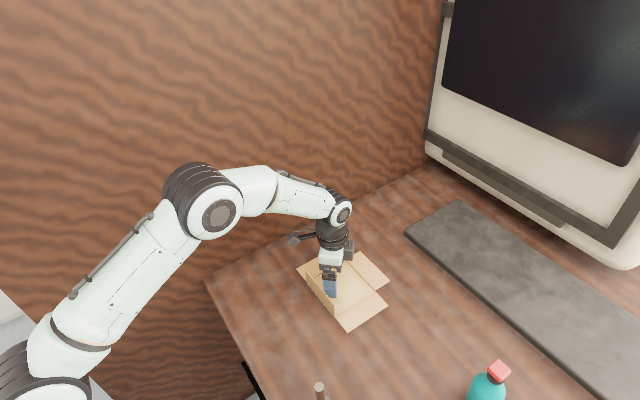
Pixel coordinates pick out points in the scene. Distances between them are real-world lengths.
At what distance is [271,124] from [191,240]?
0.400 meters

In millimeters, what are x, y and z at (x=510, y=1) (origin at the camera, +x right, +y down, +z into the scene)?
(398, -414, 804)

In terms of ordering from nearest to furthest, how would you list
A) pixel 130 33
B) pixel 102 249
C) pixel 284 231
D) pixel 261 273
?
pixel 130 33
pixel 102 249
pixel 261 273
pixel 284 231

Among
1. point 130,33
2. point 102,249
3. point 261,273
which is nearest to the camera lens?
point 130,33

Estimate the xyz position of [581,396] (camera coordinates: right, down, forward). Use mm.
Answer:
(498, 374, 733)

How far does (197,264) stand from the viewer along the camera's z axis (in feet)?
3.128

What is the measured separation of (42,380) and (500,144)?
1.022 m

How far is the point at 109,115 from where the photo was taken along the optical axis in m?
0.654

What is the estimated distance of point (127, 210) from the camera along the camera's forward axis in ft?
2.518

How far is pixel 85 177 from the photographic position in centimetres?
68.7

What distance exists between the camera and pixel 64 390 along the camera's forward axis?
0.476m

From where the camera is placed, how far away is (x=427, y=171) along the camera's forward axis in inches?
49.94

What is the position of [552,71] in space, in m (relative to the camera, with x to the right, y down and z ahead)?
(0.477, -0.264, 0.790)

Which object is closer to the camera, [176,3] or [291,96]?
[176,3]

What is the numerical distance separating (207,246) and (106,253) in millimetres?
221

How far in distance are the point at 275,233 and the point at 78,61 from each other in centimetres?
60.9

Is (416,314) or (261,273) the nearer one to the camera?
(416,314)

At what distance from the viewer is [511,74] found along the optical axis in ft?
2.848

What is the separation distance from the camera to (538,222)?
39.27 inches

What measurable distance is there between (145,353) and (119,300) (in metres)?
0.632

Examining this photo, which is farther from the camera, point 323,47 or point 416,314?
point 416,314

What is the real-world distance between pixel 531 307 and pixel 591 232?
21.7 centimetres

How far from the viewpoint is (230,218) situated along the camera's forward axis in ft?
1.761
